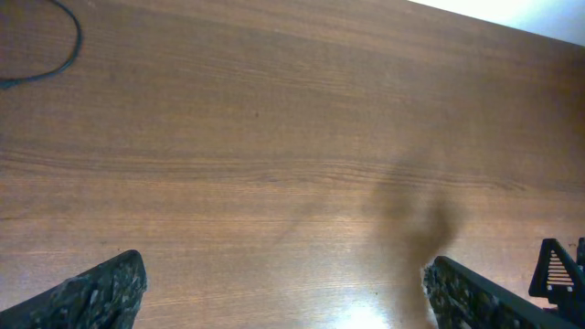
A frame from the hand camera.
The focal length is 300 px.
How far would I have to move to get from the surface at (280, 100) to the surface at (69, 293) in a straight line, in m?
about 0.469m

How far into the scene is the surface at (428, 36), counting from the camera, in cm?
about 65.8cm

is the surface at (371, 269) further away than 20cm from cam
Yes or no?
yes

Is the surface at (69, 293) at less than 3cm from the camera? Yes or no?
no

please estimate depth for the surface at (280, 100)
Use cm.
about 51.2cm

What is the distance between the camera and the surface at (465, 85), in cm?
about 66.3cm

